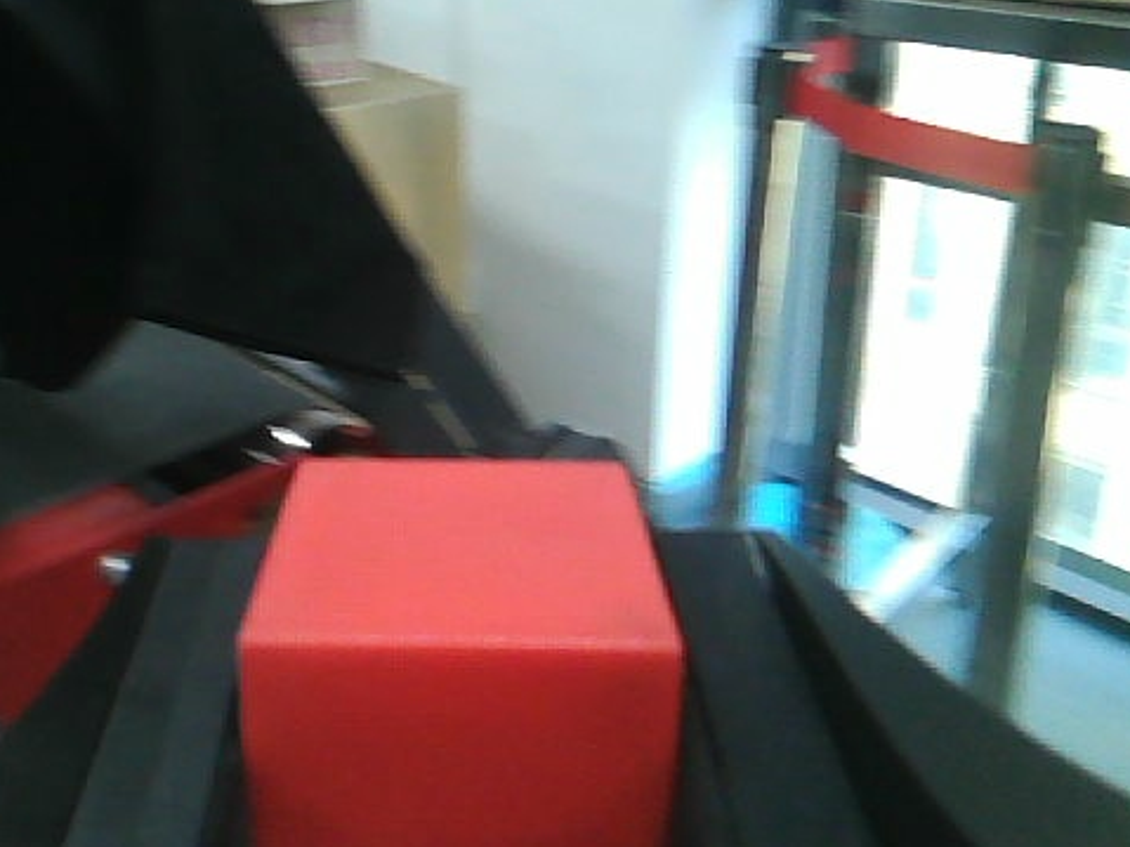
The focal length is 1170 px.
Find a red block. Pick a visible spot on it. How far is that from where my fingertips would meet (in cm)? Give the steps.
Where the fingertips would meet: at (448, 584), depth ≈ 12.0 cm
Red block: at (463, 640), depth ≈ 8.0 cm
Forward = object depth - fingertip depth = 8.0 - 12.0 = -4.0 cm
Right of the fingertips ≈ 0.1 cm
Down from the fingertips ≈ -0.6 cm
Total distance = √(forward² + right² + down²) = √((-4.0)² + 0.1² + (-0.6)²) = 4.0 cm
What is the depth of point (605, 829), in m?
0.083
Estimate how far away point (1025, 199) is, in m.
1.034
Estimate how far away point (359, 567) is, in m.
0.090
